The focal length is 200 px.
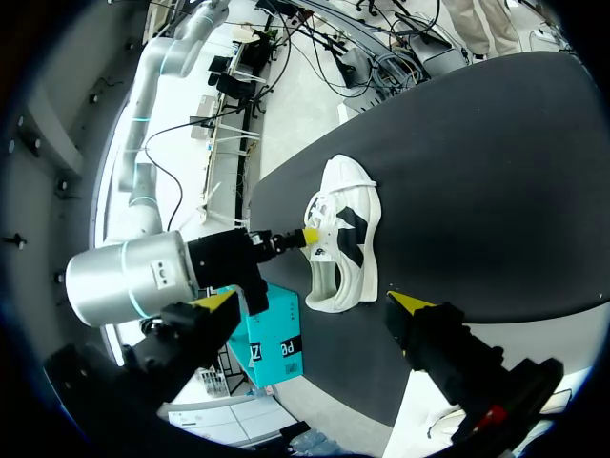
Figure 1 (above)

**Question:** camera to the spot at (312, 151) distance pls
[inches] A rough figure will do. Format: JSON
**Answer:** {"estimate_in": 20}

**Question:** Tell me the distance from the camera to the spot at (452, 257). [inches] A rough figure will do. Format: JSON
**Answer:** {"estimate_in": 9}

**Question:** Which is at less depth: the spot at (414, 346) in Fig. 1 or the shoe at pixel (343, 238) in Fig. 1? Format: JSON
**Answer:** {"estimate": "spot at (414, 346) in Fig. 1"}

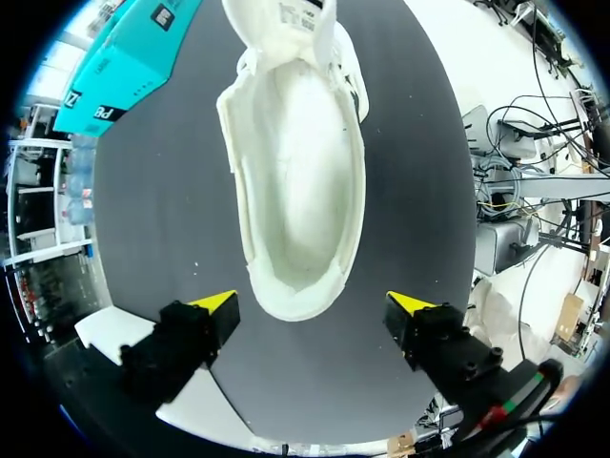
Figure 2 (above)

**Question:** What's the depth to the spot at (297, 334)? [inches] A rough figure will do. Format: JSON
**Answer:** {"estimate_in": 9}

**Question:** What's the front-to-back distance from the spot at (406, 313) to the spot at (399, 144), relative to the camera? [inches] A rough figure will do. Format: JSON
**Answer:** {"estimate_in": 4}

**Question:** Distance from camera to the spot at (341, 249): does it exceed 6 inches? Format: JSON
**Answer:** {"estimate": false}

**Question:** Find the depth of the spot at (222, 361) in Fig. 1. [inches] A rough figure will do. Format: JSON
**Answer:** {"estimate_in": 111}

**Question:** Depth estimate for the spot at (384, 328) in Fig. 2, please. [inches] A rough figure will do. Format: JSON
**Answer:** {"estimate_in": 8}

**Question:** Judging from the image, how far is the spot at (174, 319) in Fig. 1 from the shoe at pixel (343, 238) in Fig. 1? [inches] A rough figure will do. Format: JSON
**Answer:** {"estimate_in": 11}

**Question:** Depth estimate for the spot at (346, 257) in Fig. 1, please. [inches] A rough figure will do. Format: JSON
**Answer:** {"estimate_in": 12}

